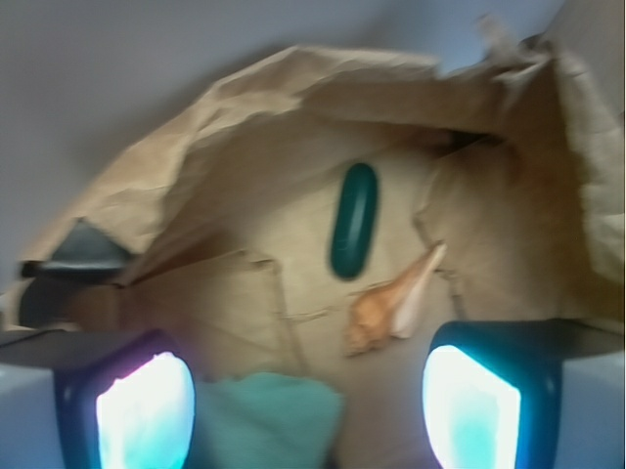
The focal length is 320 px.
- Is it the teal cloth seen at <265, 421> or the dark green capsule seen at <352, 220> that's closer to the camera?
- The teal cloth.
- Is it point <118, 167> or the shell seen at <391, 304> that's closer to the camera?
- Point <118, 167>.
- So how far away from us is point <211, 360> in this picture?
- 19.6 cm.
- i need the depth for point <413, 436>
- 18.4 cm.
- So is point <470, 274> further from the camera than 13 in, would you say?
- No.
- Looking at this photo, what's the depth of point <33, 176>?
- 13.9 cm.
